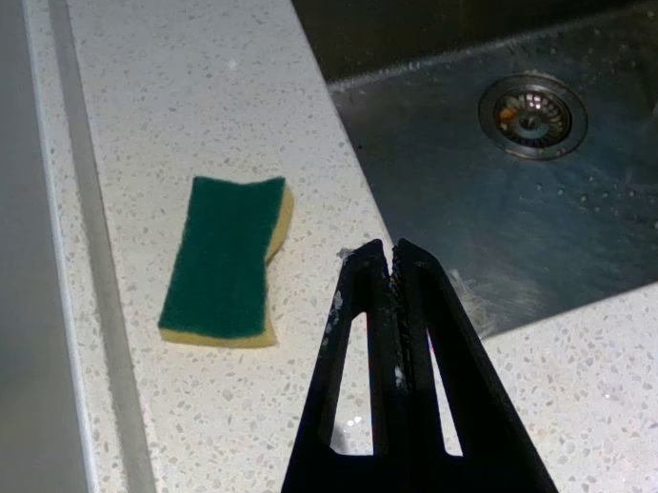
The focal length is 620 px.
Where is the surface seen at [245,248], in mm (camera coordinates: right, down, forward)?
(-51, 2, 373)

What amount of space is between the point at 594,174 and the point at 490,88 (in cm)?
15.3

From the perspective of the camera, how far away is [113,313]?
339 millimetres

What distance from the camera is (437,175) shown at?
64.8 cm

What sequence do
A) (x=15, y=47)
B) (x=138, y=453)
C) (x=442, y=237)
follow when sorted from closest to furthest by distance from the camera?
(x=138, y=453), (x=15, y=47), (x=442, y=237)

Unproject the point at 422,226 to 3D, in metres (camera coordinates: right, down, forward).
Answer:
(0.093, -0.018, 0.618)

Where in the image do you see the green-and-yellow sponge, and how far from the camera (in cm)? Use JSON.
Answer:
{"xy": [224, 259], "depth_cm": 37.0}

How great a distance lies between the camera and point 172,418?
0.314 meters

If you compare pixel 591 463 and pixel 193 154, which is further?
pixel 193 154

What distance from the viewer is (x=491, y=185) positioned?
640 mm

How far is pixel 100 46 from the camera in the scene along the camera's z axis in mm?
481

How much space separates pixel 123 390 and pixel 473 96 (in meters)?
0.534

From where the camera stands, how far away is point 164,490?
293mm

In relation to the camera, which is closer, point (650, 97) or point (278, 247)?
point (278, 247)

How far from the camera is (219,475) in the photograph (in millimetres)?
296

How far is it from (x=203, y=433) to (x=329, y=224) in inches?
5.80

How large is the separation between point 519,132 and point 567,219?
0.116 m

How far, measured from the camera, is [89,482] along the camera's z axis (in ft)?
0.838
